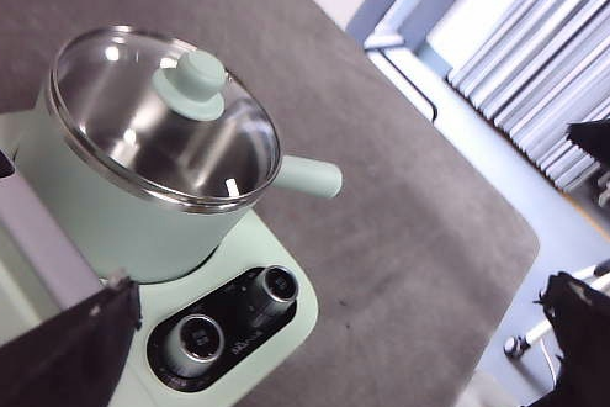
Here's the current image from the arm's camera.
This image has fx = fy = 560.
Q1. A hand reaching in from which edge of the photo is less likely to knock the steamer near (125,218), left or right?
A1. Right

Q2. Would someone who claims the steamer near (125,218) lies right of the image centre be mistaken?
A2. Yes

